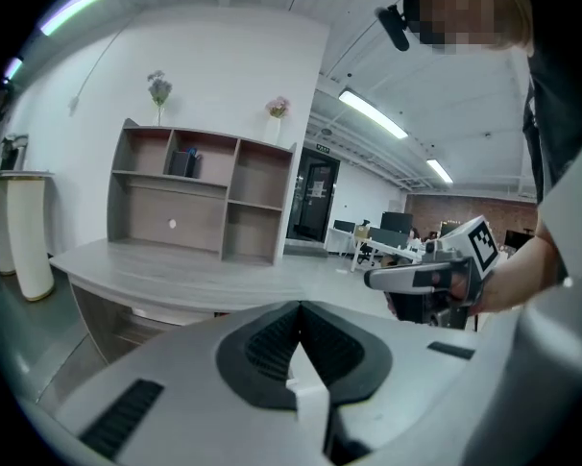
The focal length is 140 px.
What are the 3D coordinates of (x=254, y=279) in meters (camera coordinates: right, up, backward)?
(-0.113, -0.144, -0.437)

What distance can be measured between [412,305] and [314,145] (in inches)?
119.30

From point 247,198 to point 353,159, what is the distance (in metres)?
3.066

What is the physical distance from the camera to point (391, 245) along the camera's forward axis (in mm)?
1719

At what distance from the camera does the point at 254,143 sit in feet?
1.593

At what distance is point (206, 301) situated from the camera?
28.5 cm

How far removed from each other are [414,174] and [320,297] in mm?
3502

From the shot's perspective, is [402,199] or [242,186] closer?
[242,186]

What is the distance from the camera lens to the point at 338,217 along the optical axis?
329.7 cm

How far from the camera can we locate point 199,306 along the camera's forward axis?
0.855 feet

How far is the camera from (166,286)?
11.24 inches

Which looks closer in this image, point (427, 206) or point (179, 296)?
point (179, 296)

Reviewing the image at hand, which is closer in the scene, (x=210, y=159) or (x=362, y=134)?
(x=210, y=159)

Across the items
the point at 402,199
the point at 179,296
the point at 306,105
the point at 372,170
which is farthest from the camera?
the point at 402,199

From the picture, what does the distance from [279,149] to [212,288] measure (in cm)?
51.5

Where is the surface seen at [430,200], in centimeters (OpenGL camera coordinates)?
(382.5, 91.0, -297.0)

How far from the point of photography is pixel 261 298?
347mm

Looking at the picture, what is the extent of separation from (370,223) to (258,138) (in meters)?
3.436

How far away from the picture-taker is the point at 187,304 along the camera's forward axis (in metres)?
0.258

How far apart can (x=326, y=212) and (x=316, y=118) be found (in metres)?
1.968

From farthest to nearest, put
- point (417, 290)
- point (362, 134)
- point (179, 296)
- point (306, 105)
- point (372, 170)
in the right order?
point (372, 170)
point (362, 134)
point (306, 105)
point (179, 296)
point (417, 290)

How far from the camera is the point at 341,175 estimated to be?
3120 millimetres

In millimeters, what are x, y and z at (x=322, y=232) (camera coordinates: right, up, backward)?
(731, 23, -3348)
